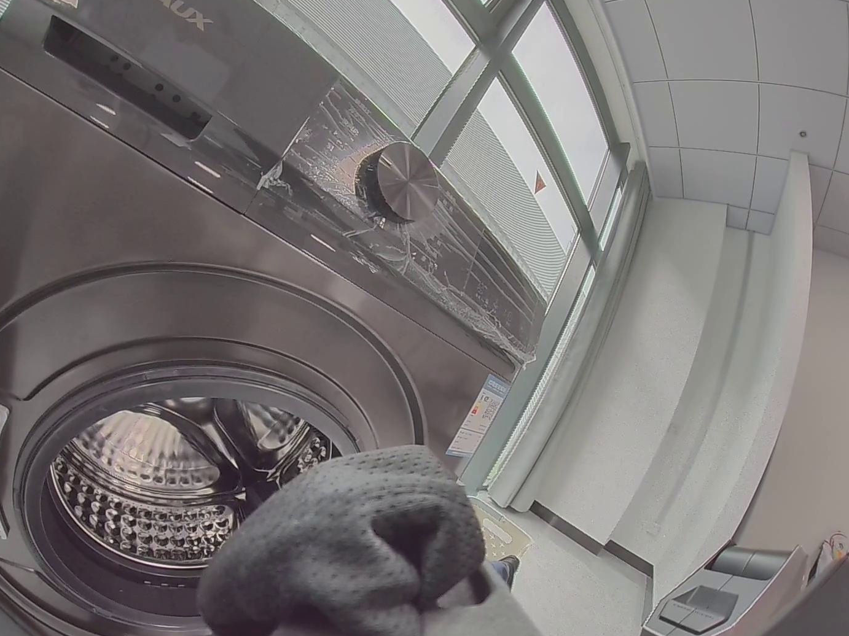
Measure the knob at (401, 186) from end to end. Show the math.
Real span: about 5.7 cm
Endpoints: (380, 151), (421, 219)
Apparent span = sqrt((421 - 380)^2 + (219 - 151)^2) = 79 px
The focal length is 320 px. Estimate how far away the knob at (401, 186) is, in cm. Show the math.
Distance from the camera = focal length * real span / apparent span = 320 * 5.7 / 79 = 23.1 cm
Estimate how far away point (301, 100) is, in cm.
17.0
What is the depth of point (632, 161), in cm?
209.7
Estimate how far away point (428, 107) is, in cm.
112.8
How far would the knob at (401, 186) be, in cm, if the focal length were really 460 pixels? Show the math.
Distance from the camera = focal length * real span / apparent span = 460 * 5.7 / 79 = 33.2 cm
